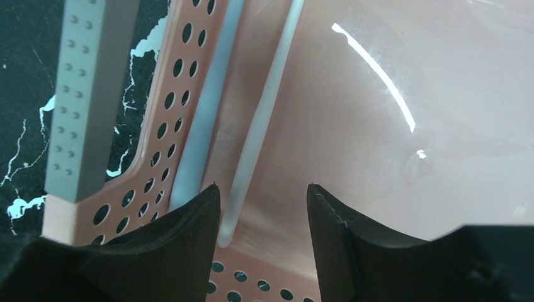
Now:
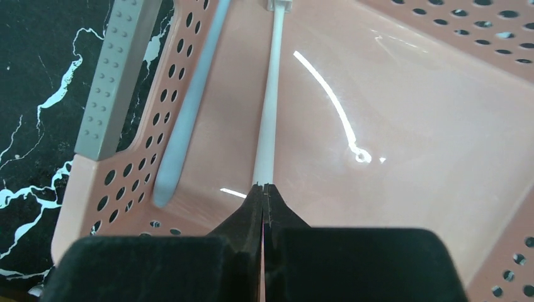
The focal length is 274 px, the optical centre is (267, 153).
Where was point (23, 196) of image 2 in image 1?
[37, 206]
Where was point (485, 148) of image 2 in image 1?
out of view
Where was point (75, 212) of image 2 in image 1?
hidden
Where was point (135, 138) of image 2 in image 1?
[135, 158]
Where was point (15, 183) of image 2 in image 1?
[27, 192]
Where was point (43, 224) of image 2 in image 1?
hidden
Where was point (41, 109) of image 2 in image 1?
[44, 112]
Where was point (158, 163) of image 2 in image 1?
[172, 176]
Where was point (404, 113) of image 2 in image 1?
[496, 112]
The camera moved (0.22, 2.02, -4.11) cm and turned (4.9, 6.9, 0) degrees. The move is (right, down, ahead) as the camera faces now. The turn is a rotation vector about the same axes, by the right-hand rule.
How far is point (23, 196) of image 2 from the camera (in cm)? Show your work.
Match in image 1: (37, 206)
Lens distortion: small
Without the rotation = (37, 206) rotated by (-4.9, -6.9, 0) degrees = (-32, 239)
Parallax in x = -32 − 23 = -55 px
Pixels from centre = -32 − 267 = -299 px
Depth = (focal length × move right − pixels from centre × move ahead) ÷ parallax = (274 × 0.22 − (-299) × (-4.11)) ÷ (-55) = (60.28 − 1228.89) ÷ (-55) = -1168.61 ÷ (-55) = 21.2 cm
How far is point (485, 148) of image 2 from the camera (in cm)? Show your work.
Match in image 1: out of view, so can't triangulate
Depth by eye ≈ 20.2 cm
